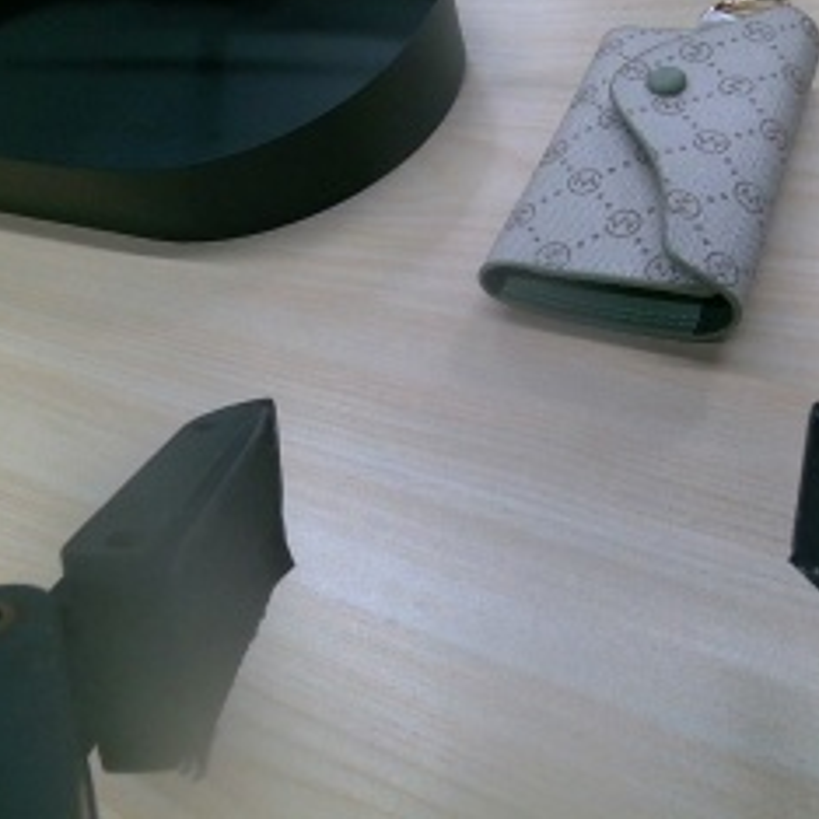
Operator: width check, the grey patterned key pouch vs 0.04 m: is it wider
Format: JSON
Robot: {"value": true}
Operator: Compare the tray with the grey patterned key pouch: which one is closer to the camera? Format: JSON
Robot: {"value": "grey patterned key pouch"}
Operator: I want to know how far the tray at pixel (176, 110) is from the grey patterned key pouch at pixel (635, 232). Use metres. Format: JSON
Robot: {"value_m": 0.202}
